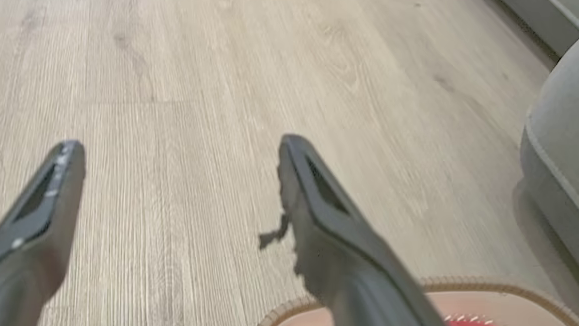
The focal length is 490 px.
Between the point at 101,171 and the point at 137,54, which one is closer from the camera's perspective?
the point at 101,171

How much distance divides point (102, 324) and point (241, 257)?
17.2cm

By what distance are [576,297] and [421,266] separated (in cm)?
18.2

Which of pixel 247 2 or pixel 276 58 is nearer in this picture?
pixel 276 58

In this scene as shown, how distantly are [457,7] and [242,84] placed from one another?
21.65 inches

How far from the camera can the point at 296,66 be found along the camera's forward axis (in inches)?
33.29

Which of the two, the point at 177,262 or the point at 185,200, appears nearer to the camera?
the point at 177,262

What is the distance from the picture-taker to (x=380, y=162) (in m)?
0.74

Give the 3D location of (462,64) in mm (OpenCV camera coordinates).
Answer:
(308, -182, 935)

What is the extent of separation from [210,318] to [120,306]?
3.86 inches

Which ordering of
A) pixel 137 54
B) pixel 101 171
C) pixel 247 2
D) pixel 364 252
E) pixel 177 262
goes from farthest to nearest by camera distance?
pixel 247 2 > pixel 137 54 > pixel 101 171 > pixel 177 262 > pixel 364 252

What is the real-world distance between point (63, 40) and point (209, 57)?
258 millimetres

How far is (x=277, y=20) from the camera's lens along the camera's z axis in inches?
36.39

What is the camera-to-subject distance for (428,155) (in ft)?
2.52

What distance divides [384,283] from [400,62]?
0.87 m

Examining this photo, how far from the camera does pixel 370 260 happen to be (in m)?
0.08

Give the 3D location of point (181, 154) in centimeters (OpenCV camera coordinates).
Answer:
(-15.1, -1.1, 67.5)

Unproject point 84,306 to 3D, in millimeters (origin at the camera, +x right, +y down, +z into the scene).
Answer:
(-220, 156, 521)

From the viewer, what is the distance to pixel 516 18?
3.524ft

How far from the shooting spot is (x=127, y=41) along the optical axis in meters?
0.81

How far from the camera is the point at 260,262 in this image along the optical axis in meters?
0.60

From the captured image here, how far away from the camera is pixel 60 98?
27.28 inches

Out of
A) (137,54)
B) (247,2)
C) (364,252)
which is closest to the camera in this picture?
(364,252)
